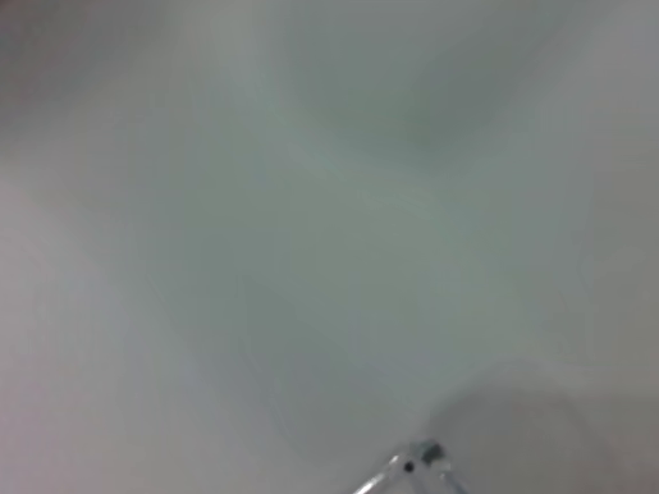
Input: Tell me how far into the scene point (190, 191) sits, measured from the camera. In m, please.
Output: 0.221 metres
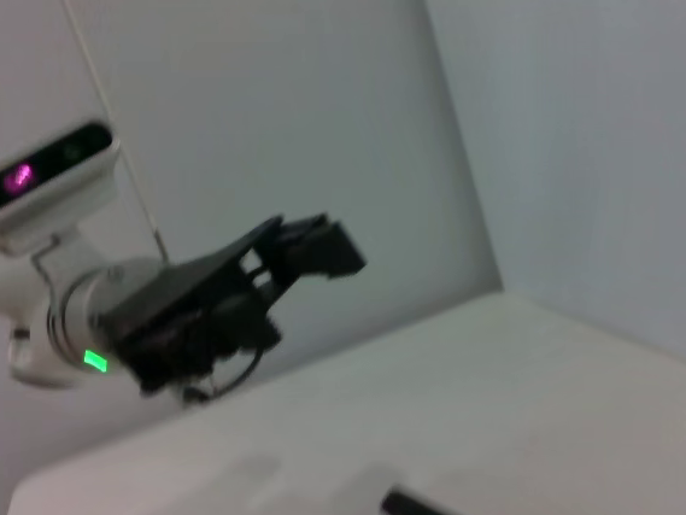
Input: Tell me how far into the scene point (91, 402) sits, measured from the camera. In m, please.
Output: 0.762 metres
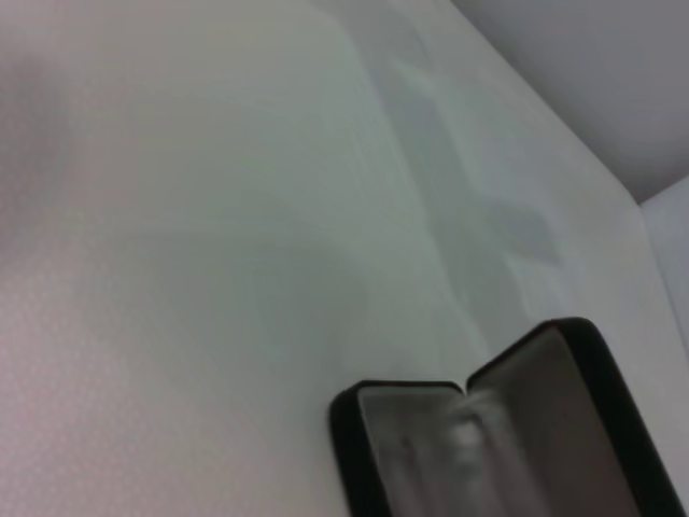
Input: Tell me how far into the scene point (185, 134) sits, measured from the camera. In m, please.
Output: 0.259 metres
